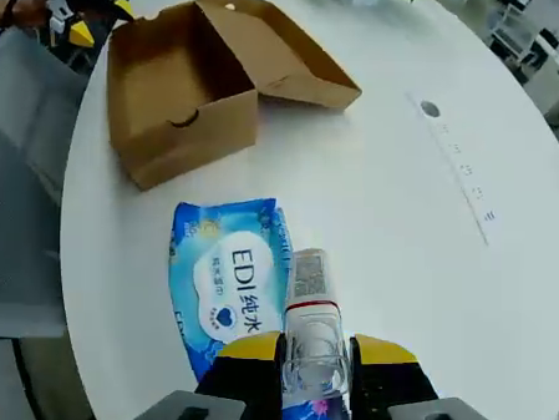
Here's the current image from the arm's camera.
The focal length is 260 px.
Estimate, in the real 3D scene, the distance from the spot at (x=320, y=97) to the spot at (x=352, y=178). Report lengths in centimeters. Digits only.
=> 10.8
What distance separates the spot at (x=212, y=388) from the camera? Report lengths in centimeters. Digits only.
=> 6.7
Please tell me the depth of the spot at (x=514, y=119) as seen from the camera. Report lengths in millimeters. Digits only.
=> 442
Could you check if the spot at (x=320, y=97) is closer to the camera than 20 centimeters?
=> no
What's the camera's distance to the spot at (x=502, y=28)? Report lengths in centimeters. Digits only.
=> 156.0
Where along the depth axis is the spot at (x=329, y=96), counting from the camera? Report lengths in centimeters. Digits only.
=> 29.1
